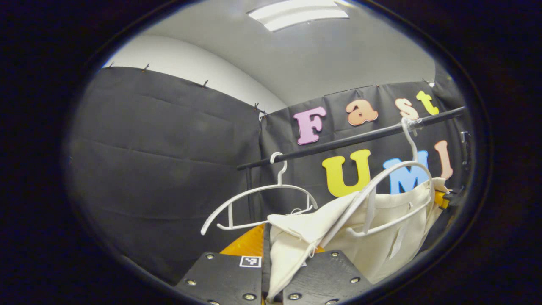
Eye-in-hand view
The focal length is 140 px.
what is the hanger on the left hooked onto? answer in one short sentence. it's hooked onto the dark horizontal rail.
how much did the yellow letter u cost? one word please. unknown
Give me the range from the camera to the clothes rail at 355,137. A rough figure will do. Use a full sentence. From the viewpoint of this photo, the clothes rail at 355,137 is 21 centimeters away.
I want to know how far the surface at 231,158 is from the camera. A rough figure will do. Use a full sentence. Measured from the camera, the surface at 231,158 is 97 centimeters away.
please estimate depth for the surface at 238,114
A rough figure will do. Use a full sentence. The distance between the camera and the surface at 238,114 comes out to 121 centimeters.
Is the surface at 236,171 less than 180 centimeters out from the lens? True or false? true
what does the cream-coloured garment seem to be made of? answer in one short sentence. it seems to be made of fabric.
